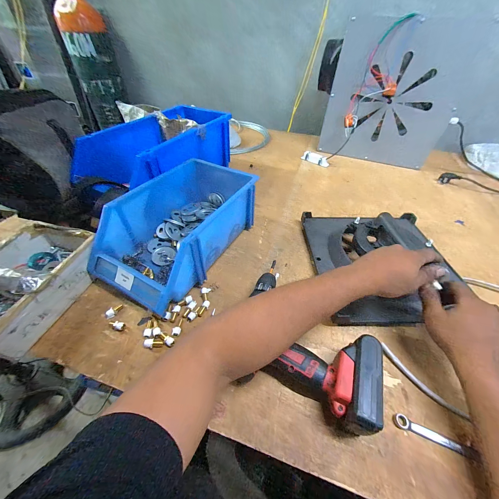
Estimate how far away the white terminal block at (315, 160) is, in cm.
85.1
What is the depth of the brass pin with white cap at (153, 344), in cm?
34.4
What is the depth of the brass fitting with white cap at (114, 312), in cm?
37.9
